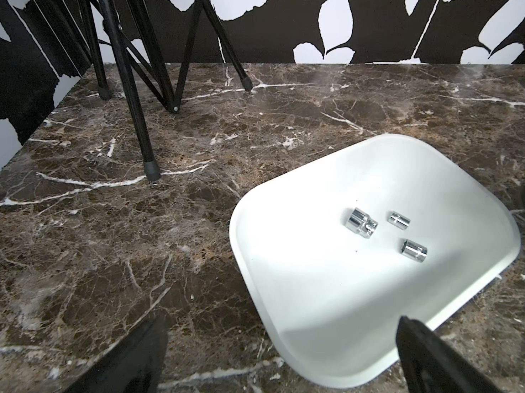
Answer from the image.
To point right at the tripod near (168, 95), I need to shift 18.0 cm left and 4.9 cm up.
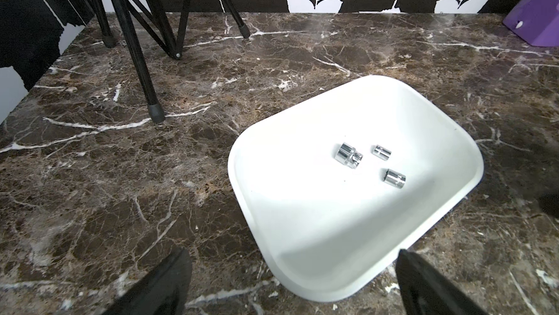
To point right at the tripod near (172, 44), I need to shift 20.8 cm left and 6.2 cm up.
